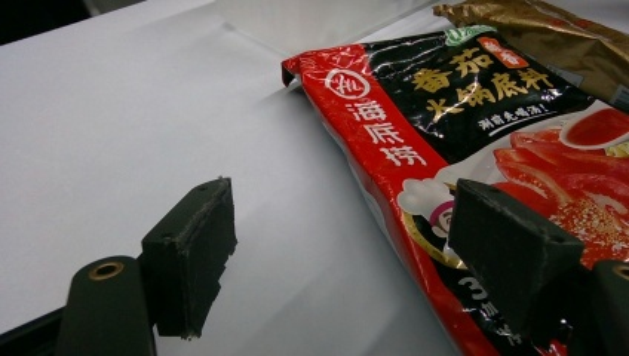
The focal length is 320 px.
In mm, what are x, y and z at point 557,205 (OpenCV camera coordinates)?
(88, 10, 115)

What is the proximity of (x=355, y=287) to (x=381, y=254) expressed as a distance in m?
0.02

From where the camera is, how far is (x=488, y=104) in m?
0.17

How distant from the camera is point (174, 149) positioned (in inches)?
7.61

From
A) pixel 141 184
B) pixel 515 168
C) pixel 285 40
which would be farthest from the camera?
pixel 285 40

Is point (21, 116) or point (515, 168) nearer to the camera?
point (515, 168)

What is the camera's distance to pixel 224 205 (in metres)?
0.09

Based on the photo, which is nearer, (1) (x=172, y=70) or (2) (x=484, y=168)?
(2) (x=484, y=168)

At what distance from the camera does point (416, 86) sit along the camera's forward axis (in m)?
0.19

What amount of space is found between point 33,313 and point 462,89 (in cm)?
22.7

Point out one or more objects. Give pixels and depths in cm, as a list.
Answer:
- red packet [475,126]: 16.3 cm

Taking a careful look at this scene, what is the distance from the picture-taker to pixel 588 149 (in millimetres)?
137

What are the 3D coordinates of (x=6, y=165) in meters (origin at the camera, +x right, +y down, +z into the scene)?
(-0.181, -0.008, 0.188)

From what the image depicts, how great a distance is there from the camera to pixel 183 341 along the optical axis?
0.391ft

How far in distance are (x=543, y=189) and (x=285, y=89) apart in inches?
6.61

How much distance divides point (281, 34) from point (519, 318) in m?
0.24

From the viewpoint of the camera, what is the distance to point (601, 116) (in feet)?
0.52

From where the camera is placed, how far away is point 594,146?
0.452 ft
